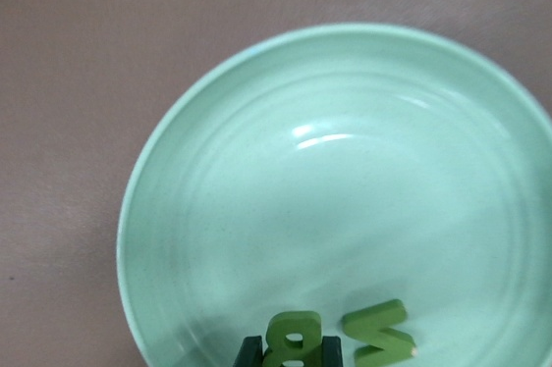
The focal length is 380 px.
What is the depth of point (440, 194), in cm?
17.6
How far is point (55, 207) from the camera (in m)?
0.183
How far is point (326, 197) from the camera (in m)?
0.177
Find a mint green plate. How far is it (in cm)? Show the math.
Position in the image: (343, 179)
Edges: (343, 354), (373, 26)
Size in pixels = √((373 - 343)² + (354 - 26)²) = 329 px
Real size ≈ 15.0 cm
Distance from the camera = focal length · real size / size in pixels = 380 · 15.0 / 329 = 17.3 cm
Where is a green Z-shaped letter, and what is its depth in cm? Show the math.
Position in the image: (378, 335)
Edges: (370, 307), (388, 364)
Size in pixels = √((388 - 370)² + (364 - 307)²) = 60 px
Real size ≈ 3.1 cm
Distance from the camera = focal length · real size / size in pixels = 380 · 3.1 / 60 = 19.6 cm
